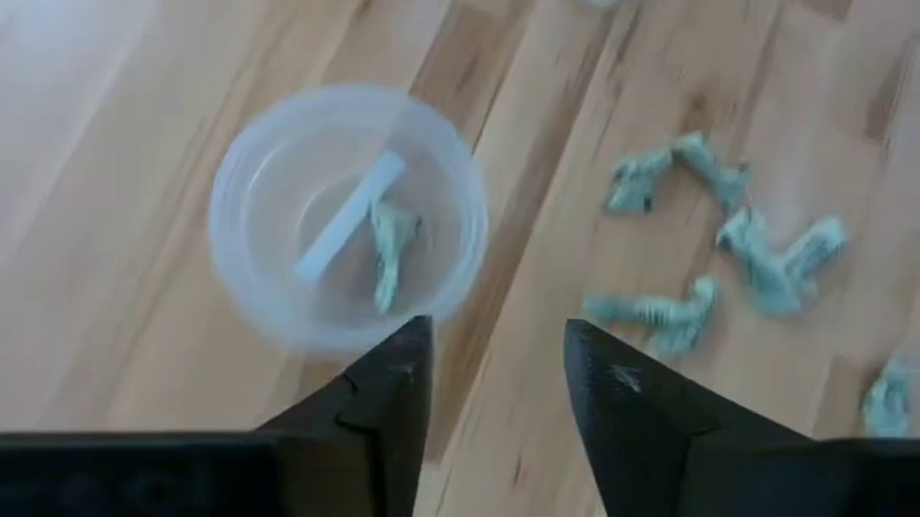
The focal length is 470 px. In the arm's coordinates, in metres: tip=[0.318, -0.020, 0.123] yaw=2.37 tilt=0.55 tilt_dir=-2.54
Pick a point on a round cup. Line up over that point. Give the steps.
Round cup: pixel (302, 155)
Where the gripper would land: (456, 347)
Offset right in the image ~ -0.079 m
Offset up in the image ~ 0.095 m
Image right, in the arm's axes = (cos(yaw), sin(yaw)) = (cos(2.37), sin(2.37)) = (-0.717, 0.697)
Image up, in the arm's axes = (-sin(yaw), cos(yaw)) = (-0.697, -0.717)
Move = offset right * image right + offset up * image up = -0.079 * (-0.717, 0.697) + 0.095 * (-0.697, -0.717) = (-0.010, -0.123) m
New position = tip + move = (0.318, -0.020) + (-0.010, -0.123) = (0.308, -0.143) m
Distance to move = sqrt((-0.010)**2 + (-0.123)**2) = 0.123 m
Lined up to begin with (within 0.02 m)? 0.123 >= 0.02, so no
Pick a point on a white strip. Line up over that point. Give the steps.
White strip: pixel (388, 167)
Where the gripper would land: (456, 347)
Offset right in the image ~ -0.035 m
Offset up in the image ~ 0.090 m
Image right, in the arm's axes = (cos(yaw), sin(yaw)) = (cos(2.37), sin(2.37)) = (-0.717, 0.697)
Image up, in the arm's axes = (-sin(yaw), cos(yaw)) = (-0.697, -0.717)
Move = offset right * image right + offset up * image up = -0.035 * (-0.717, 0.697) + 0.090 * (-0.697, -0.717) = (-0.038, -0.089) m
New position = tip + move = (0.318, -0.020) + (-0.038, -0.089) = (0.280, -0.109) m
Distance to move = sqrt((-0.038)**2 + (-0.089)**2) = 0.097 m
Lined up to begin with (within 0.02 m)? 0.097 >= 0.02, so no
